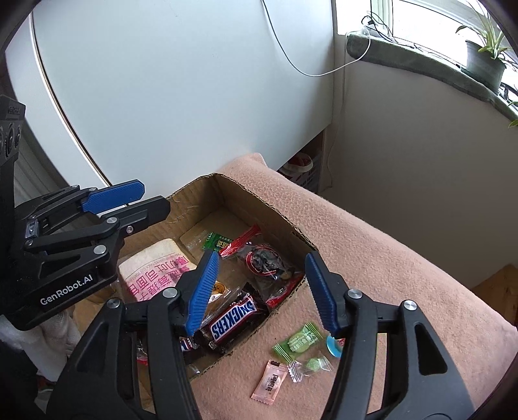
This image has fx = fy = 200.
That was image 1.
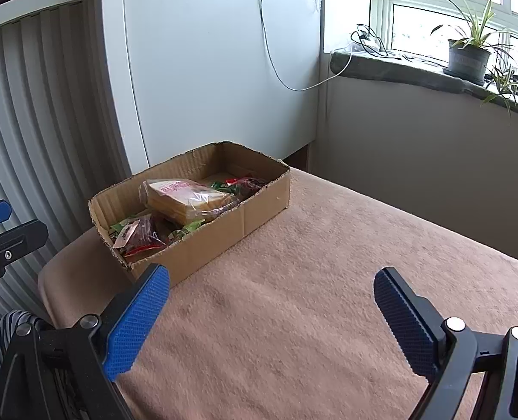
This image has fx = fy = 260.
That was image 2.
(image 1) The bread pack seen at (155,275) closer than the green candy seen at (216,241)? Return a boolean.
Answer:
true
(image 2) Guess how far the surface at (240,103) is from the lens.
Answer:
0.558 meters
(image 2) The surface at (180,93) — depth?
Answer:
0.429 meters
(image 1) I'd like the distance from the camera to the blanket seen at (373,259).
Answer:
0.198 meters
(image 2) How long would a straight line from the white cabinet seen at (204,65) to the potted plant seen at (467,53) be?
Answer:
0.699 meters
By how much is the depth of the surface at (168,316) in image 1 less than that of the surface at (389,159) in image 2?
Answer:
0.684 meters
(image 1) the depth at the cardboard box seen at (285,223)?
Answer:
0.180 meters
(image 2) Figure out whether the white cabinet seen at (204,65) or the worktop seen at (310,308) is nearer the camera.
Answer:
the worktop
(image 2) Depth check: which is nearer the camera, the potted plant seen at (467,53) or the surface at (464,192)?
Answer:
the potted plant seen at (467,53)
